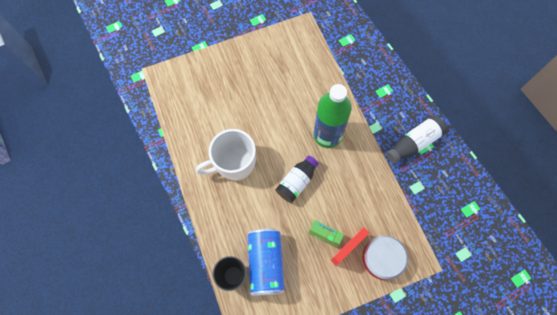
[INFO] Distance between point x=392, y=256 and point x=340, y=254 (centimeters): 10.9
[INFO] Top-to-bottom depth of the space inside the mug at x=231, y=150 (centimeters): 7.9
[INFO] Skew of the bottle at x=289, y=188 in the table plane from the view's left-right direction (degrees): 51
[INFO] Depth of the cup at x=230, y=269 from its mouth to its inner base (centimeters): 6.4
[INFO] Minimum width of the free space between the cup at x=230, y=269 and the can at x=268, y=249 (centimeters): 0.7
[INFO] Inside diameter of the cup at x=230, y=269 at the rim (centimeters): 5.9
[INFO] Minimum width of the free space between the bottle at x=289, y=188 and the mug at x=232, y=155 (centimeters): 6.5
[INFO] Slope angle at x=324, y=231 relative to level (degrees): 0
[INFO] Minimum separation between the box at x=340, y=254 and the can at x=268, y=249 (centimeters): 9.8
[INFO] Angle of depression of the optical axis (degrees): 70
